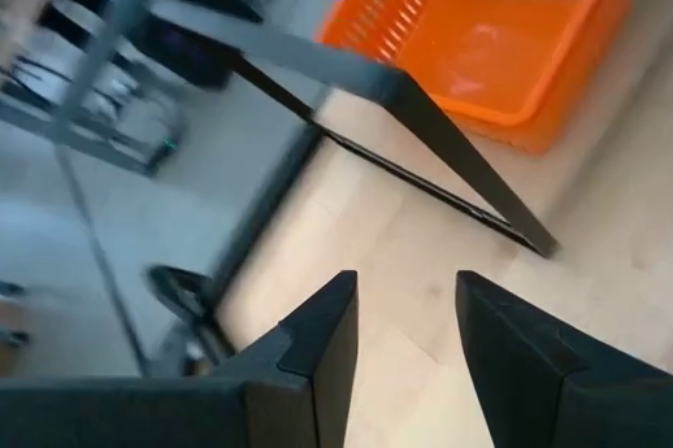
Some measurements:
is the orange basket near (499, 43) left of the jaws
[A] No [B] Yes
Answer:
[A] No
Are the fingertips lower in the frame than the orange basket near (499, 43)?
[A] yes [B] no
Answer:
[A] yes
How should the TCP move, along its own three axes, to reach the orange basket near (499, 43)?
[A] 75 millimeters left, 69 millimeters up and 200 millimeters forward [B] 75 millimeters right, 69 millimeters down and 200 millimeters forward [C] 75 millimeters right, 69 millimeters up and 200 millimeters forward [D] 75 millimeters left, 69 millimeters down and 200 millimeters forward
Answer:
[C] 75 millimeters right, 69 millimeters up and 200 millimeters forward
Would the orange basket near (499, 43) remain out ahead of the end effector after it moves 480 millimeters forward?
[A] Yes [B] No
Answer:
[B] No
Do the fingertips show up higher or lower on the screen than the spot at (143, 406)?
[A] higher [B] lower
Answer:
[A] higher
